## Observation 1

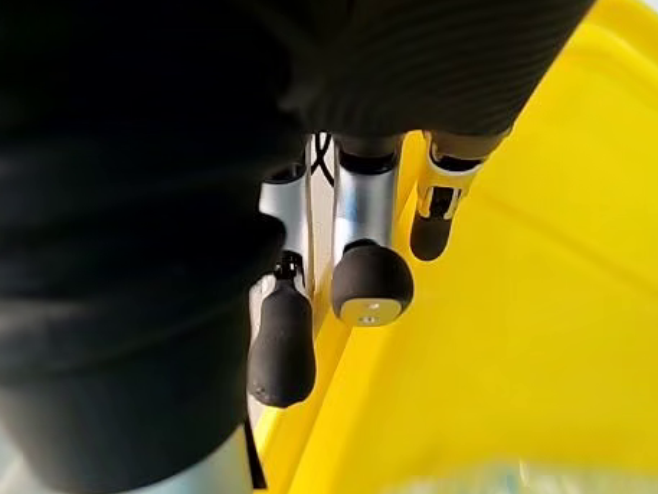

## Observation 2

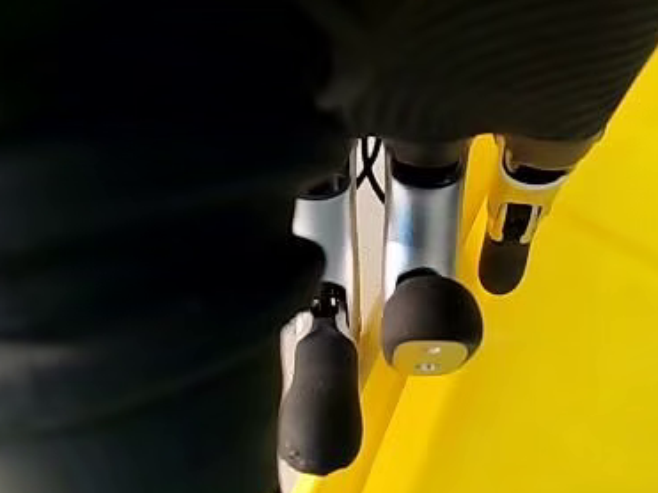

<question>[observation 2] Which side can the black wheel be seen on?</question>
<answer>right</answer>
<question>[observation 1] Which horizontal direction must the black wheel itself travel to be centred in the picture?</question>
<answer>left</answer>
